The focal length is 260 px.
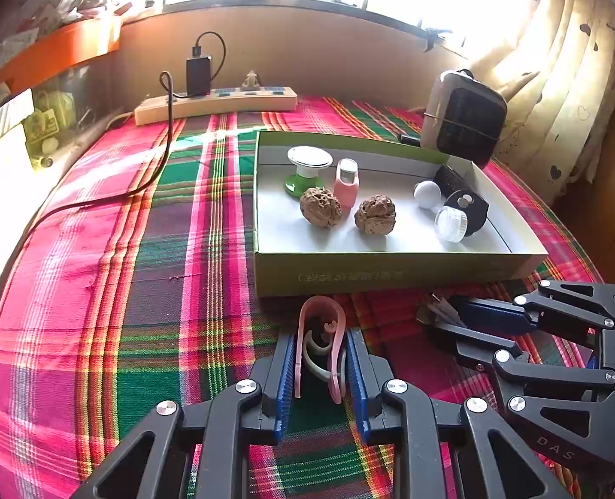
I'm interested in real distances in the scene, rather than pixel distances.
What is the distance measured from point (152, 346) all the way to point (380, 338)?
0.12 m

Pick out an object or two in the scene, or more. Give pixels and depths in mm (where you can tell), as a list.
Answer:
- green-based white-topped stand (308, 166): 183 mm
- black charger (198, 74): 310 mm
- white ball (425, 194): 213 mm
- small pink bottle (346, 182): 204 mm
- clear ribbed cap (449, 224)
- green box (388, 272): 138 mm

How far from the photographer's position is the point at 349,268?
131 millimetres

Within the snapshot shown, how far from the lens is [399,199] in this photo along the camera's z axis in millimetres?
227

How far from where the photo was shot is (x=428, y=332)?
0.13 m

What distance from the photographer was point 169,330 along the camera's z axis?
0.12 m

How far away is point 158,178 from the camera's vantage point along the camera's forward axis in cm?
21.0

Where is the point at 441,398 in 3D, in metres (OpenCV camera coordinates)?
(0.071, 0.078, 0.111)

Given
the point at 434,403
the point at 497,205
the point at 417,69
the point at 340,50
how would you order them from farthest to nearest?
the point at 417,69, the point at 340,50, the point at 497,205, the point at 434,403

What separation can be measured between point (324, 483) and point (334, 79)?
0.62 m

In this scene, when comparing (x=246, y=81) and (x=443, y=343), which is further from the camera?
(x=246, y=81)

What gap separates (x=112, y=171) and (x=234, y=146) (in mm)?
139

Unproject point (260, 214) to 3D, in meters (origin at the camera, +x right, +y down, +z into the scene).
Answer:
(-0.033, -0.025, 0.186)

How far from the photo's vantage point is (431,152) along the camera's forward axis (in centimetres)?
24.4

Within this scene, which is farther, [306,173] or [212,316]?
[306,173]

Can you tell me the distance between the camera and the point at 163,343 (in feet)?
0.38

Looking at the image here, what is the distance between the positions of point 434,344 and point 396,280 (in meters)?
0.04

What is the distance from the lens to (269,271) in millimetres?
125
